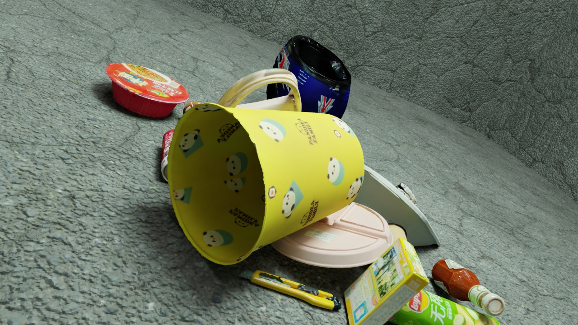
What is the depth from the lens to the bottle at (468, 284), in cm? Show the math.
Edge pixels: (433, 266), (503, 309)
Real size across the line of sight ≈ 15.3 cm
Apparent size = √((503 - 433)² + (309 - 266)²) = 82 px
Focal length ≈ 410 px
Distance = focal length · real size / apparent size = 410 · 15.3 / 82 = 76.5 cm
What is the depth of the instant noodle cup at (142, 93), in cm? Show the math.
Edge pixels: (105, 70), (188, 97)
Real size across the line of sight ≈ 20.7 cm
Apparent size = √((188 - 105)² + (97 - 70)²) = 87 px
Distance = focal length · real size / apparent size = 410 · 20.7 / 87 = 97.6 cm
